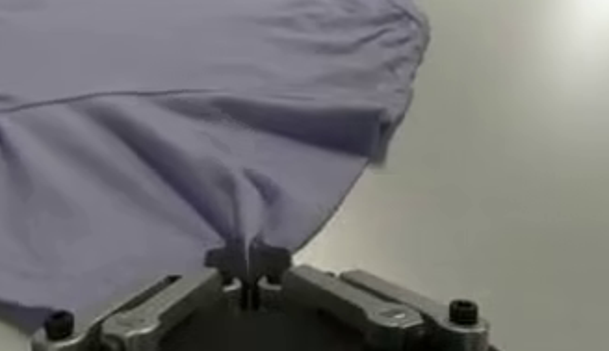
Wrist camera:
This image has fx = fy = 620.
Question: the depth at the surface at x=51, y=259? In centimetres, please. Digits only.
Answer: 22.7

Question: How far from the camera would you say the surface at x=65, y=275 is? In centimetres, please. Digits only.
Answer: 23.8

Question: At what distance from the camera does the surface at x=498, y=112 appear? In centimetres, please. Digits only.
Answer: 31.9

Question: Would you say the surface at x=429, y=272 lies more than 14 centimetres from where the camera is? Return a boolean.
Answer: true

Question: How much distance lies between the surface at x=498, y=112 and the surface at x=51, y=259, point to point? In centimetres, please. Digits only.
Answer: 22.4

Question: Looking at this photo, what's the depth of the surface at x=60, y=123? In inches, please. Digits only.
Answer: 11.4

